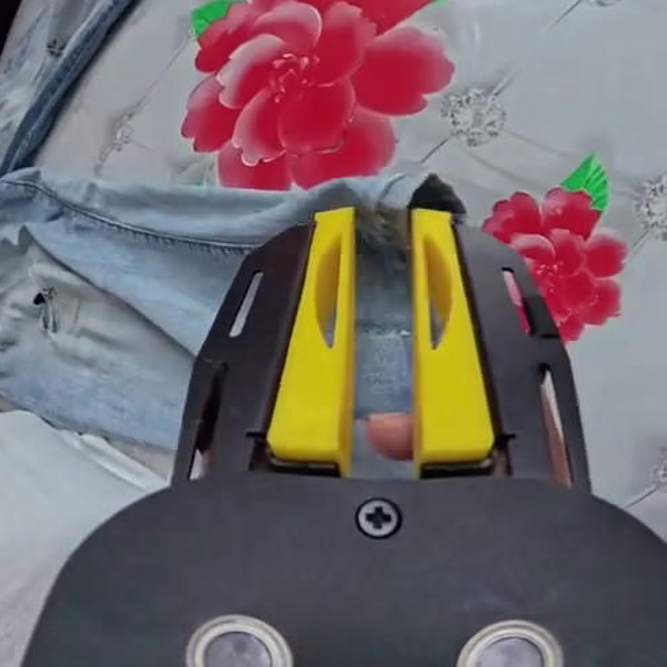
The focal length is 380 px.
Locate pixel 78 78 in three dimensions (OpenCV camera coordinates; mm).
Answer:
(-331, -286, 341)

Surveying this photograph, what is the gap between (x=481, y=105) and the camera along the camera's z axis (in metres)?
0.177

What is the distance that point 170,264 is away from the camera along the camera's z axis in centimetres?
28.7

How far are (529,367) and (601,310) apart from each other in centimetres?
14.4

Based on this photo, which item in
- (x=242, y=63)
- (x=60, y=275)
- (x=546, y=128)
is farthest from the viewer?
(x=60, y=275)

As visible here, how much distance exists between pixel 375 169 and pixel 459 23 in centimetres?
10.9

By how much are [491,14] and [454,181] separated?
112mm

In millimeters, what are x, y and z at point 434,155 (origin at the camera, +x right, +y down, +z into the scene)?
(57, -99, 194)

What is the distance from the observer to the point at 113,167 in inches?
12.41

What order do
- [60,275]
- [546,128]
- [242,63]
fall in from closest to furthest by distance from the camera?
1. [546,128]
2. [242,63]
3. [60,275]

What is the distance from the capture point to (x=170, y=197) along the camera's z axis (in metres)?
0.274

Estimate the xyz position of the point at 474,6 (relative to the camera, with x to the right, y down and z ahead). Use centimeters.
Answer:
(8.7, -19.5, 16.3)

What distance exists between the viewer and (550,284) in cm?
18.3

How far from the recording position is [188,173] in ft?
0.893

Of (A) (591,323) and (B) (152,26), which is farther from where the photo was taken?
(B) (152,26)

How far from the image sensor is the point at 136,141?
0.297 m

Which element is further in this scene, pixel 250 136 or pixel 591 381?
pixel 250 136

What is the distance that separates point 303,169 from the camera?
9.05 inches

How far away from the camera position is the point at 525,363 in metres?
0.073

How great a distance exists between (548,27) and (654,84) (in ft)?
0.239

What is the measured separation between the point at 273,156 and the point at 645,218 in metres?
0.235

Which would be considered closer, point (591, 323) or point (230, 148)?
point (591, 323)
